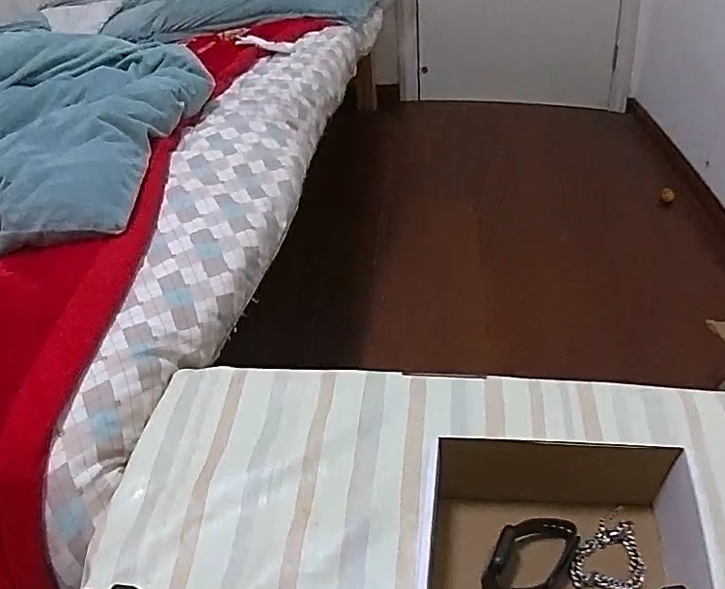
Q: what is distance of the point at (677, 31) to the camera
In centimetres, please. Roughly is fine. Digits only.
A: 169
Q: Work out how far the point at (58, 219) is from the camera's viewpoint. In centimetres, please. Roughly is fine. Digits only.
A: 65
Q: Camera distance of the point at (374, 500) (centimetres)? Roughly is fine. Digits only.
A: 41
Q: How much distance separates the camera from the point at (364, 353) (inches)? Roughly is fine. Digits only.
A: 47
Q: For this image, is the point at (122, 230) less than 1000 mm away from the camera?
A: Yep.
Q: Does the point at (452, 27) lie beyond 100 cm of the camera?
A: Yep.
